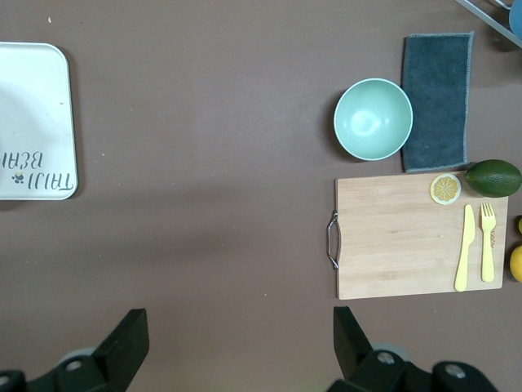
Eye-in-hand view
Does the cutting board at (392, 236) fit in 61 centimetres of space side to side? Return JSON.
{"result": true}

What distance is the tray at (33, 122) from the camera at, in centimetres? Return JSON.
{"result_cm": 55.0}

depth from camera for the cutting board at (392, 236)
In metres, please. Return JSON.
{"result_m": 0.593}

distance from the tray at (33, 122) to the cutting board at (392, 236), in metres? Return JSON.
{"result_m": 0.681}

